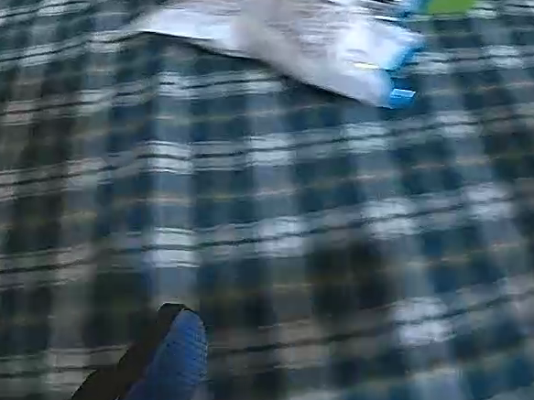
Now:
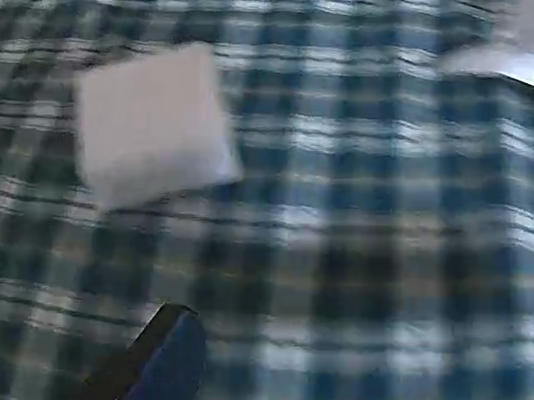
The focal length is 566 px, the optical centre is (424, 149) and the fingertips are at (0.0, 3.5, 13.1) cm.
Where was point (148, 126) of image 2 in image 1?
out of view
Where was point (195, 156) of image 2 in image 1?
out of view
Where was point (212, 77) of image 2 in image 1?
out of view
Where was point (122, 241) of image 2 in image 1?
out of view
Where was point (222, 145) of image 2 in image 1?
out of view
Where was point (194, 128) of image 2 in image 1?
out of view
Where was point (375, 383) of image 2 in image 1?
[41, 297]
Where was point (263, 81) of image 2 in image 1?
out of view
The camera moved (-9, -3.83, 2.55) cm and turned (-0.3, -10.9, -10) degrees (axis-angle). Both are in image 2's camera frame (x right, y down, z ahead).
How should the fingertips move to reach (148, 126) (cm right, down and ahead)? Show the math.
Same point in image 1: out of view, so can't triangulate
Estimated depth ≈ 16.3 cm
Right of the camera ≈ -8.7 cm
Down from the camera ≈ -0.7 cm
Offset = (right, down, depth) - fingertips = (-8.7, -0.7, 16.3) - (0.0, 3.5, 13.1) = (-8.7, -4.2, 3.2) cm
Between the fingers? no
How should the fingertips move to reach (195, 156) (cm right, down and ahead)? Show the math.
Same point in image 1: out of view, so can't triangulate
Estimated depth ≈ 16.9 cm
Right of the camera ≈ -7.2 cm
Down from the camera ≈ 0.2 cm
Offset = (right, down, depth) - fingertips = (-7.2, 0.2, 16.9) - (0.0, 3.5, 13.1) = (-7.2, -3.3, 3.8) cm
Between the fingers? no
